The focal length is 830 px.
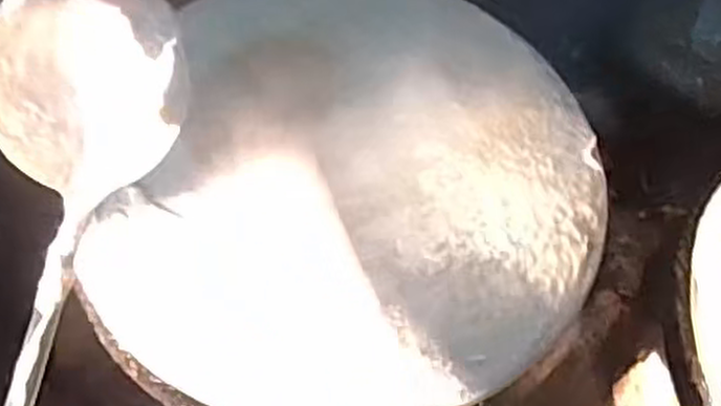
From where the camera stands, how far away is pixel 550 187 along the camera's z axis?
0.61 metres

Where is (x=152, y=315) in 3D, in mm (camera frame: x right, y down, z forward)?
(-136, 73, 538)

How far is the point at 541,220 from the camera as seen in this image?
58.9 centimetres

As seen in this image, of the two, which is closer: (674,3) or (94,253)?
(94,253)

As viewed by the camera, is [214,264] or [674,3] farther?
[674,3]

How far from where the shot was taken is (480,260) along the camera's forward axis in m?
0.57

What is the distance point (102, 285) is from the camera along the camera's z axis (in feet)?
1.79

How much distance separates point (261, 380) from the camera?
522 millimetres

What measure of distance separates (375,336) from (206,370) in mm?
112

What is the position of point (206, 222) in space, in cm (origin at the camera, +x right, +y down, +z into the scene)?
(-10.4, 1.4, 56.0)

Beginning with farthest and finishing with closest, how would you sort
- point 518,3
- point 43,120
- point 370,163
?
point 518,3 → point 370,163 → point 43,120

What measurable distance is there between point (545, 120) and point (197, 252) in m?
0.28

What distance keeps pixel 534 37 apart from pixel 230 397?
43.30 inches

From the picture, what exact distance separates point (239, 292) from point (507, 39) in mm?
305

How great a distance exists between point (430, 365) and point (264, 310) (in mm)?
112

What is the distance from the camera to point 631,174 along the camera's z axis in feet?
5.01

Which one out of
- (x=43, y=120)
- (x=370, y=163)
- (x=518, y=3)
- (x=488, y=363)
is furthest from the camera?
(x=518, y=3)

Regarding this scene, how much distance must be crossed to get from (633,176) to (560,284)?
1025 mm

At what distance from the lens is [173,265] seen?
1.804ft

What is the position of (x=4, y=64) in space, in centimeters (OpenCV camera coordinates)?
(-16.4, -6.4, 37.9)

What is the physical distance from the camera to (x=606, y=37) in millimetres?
1431

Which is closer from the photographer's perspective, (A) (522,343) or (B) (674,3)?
(A) (522,343)

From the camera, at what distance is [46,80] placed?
0.39m
